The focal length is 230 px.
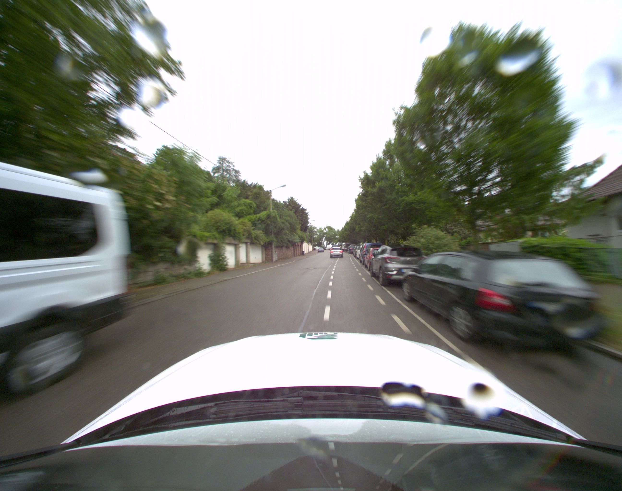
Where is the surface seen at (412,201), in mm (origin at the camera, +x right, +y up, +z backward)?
(5339, 2335, -12830)

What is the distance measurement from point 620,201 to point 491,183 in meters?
12.2

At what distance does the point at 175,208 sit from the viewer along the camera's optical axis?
9324 mm

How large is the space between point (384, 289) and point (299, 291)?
116 inches

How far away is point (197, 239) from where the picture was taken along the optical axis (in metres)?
14.8

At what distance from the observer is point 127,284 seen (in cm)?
372

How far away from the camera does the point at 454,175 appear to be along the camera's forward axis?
6.42 metres

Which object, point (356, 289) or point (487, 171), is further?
point (356, 289)

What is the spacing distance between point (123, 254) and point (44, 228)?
1.15 m

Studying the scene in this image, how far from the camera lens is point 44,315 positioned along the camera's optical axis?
2569mm

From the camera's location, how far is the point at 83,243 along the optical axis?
3.08m

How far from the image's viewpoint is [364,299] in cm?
661

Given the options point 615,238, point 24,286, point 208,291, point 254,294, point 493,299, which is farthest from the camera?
point 615,238

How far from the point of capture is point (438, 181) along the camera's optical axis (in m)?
6.80

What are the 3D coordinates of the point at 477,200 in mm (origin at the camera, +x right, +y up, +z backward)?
(4594, 1231, -6590)

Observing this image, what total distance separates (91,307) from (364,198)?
15.2 meters

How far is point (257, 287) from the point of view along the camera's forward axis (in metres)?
9.02

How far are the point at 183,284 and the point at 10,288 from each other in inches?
316

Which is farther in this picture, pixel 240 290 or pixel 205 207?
pixel 205 207

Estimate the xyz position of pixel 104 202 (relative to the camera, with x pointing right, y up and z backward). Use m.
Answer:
(-3.08, 0.59, -3.39)

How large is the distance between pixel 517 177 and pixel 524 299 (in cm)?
471

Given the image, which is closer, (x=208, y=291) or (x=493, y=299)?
(x=493, y=299)

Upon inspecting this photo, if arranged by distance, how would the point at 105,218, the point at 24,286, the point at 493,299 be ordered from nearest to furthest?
the point at 24,286
the point at 493,299
the point at 105,218
